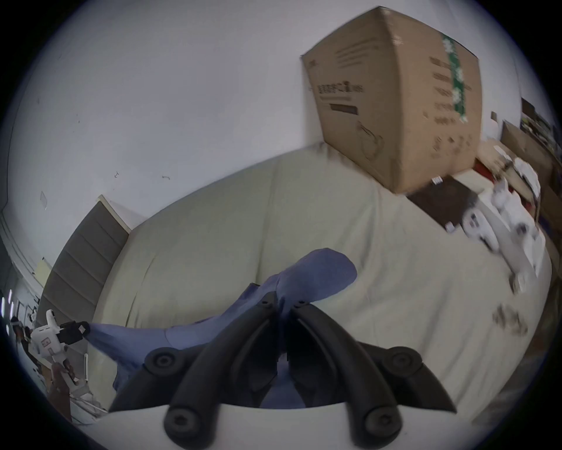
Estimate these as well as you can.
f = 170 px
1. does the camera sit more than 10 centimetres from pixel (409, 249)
Yes
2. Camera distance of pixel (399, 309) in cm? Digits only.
20.8
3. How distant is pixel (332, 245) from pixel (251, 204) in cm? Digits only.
32.9
